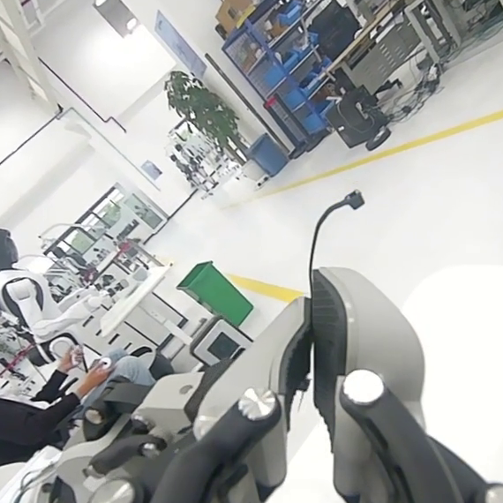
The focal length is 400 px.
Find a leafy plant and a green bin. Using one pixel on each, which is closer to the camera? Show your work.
Leafy plant: pixel (198, 105), depth ≈ 512.5 cm
Green bin: pixel (202, 283), depth ≈ 254.8 cm
Comparison: 254.8 < 512.5
Answer: green bin
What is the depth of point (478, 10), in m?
3.461
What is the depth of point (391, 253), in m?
2.030
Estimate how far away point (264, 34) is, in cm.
440.2
